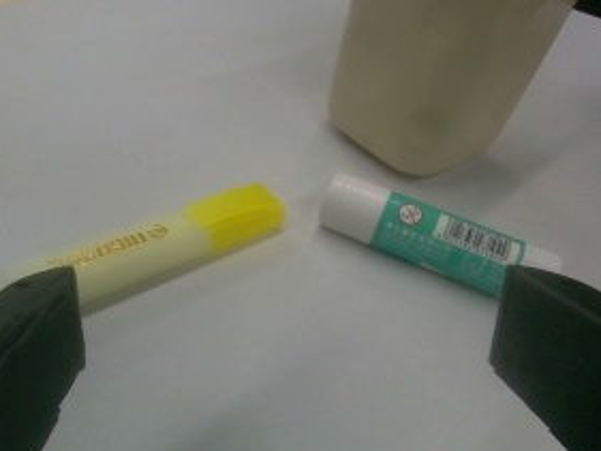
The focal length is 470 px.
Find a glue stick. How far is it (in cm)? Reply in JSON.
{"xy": [430, 231], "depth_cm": 19.0}
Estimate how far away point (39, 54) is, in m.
0.31
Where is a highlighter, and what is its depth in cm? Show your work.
Pixel: (152, 249)
Edges: (134, 230), (153, 284)
Size in pixels = √((153 − 134)² + (284 − 230)²) = 57 px
Physical size ≈ 2.3 cm
Distance from the camera = focal length × physical size ÷ size in pixels = 470 × 2.3 ÷ 57 = 19.0 cm
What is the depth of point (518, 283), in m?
0.09
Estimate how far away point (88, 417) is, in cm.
14.6
